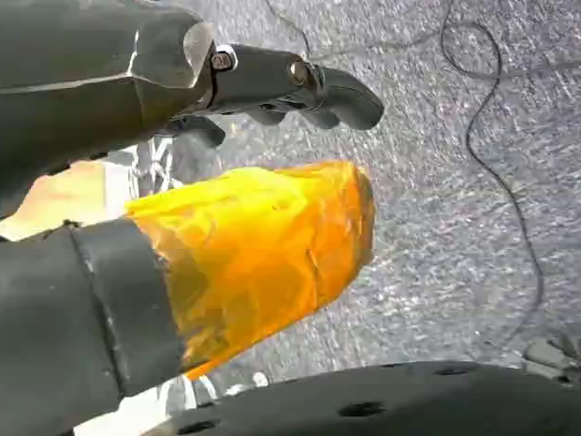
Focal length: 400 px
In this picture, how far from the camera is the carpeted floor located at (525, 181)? The depth of the carpeted floor located at (525, 181) is 53.8 cm.
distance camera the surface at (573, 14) Measured from the camera, the surface at (573, 14) is 51.2 cm away.
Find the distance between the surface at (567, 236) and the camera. The surface at (567, 236) lies at roughly 49.8 cm from the camera.
